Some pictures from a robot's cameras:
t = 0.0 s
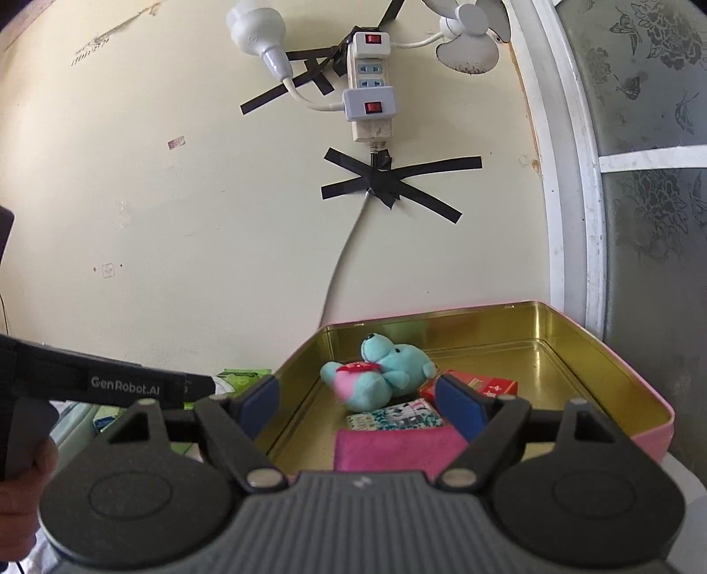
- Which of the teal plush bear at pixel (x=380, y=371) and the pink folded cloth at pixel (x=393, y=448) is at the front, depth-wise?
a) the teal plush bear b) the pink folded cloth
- b) the pink folded cloth
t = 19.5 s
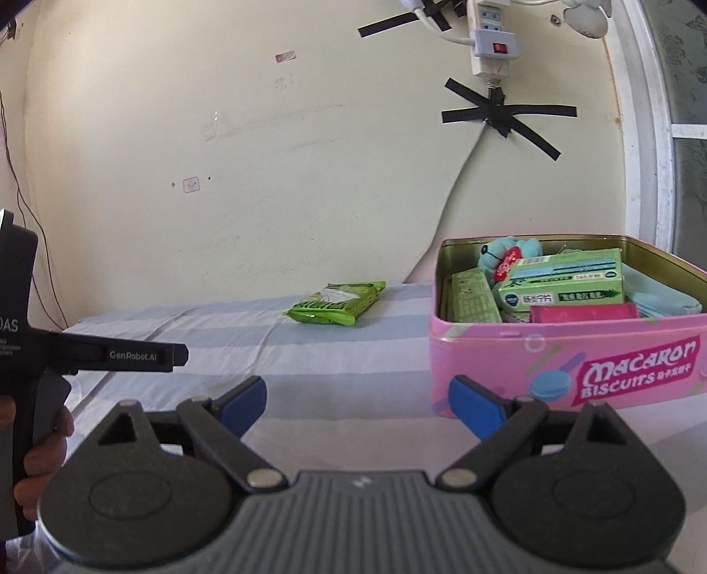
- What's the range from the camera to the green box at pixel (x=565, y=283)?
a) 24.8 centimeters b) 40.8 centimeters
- a) 24.8 centimeters
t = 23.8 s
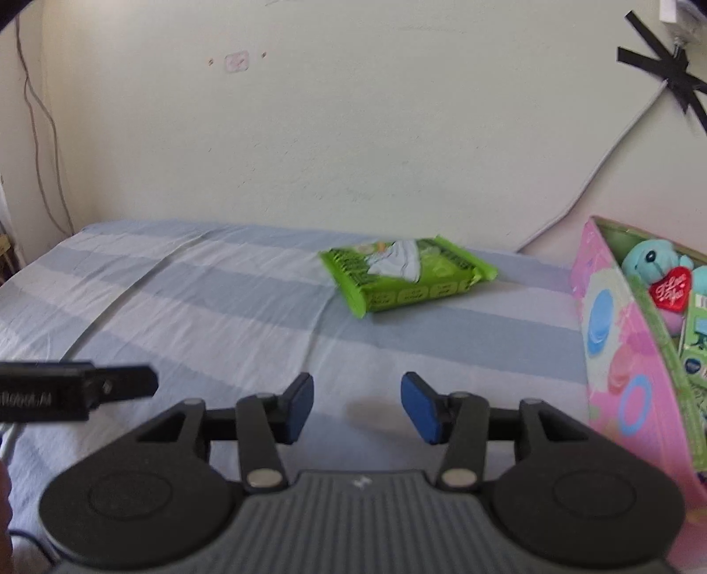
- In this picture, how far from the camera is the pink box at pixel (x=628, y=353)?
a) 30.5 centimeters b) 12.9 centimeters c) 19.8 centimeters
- b) 12.9 centimeters
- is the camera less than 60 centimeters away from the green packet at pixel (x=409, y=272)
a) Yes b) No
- a) Yes
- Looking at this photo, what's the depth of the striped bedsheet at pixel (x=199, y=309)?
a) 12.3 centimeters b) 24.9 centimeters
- b) 24.9 centimeters
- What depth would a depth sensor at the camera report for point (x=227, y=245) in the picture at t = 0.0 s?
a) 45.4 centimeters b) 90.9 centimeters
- a) 45.4 centimeters
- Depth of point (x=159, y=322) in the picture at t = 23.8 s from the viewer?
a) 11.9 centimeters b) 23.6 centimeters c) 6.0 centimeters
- b) 23.6 centimeters
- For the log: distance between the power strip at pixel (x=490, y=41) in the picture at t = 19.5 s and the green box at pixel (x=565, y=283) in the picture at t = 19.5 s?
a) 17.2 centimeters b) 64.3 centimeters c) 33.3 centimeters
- c) 33.3 centimeters
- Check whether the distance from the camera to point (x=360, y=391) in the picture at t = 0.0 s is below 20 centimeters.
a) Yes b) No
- b) No
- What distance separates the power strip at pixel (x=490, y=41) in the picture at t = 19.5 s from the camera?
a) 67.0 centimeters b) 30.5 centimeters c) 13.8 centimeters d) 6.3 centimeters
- b) 30.5 centimeters
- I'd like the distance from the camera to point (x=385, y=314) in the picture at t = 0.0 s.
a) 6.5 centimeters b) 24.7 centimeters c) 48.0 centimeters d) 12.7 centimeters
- c) 48.0 centimeters
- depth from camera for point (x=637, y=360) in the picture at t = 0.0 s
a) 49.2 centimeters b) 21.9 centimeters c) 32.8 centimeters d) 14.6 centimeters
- c) 32.8 centimeters
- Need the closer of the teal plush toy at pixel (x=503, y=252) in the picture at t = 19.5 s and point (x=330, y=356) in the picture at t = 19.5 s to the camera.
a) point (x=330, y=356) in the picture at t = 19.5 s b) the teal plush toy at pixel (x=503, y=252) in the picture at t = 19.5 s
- a) point (x=330, y=356) in the picture at t = 19.5 s
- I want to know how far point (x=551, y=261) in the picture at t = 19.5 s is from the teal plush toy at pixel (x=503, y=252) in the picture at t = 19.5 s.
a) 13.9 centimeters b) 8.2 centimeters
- b) 8.2 centimeters
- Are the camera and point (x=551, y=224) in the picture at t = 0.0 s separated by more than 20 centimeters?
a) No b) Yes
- b) Yes
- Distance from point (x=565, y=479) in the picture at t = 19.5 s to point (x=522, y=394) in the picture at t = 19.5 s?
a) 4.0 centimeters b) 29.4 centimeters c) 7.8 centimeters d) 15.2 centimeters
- d) 15.2 centimeters
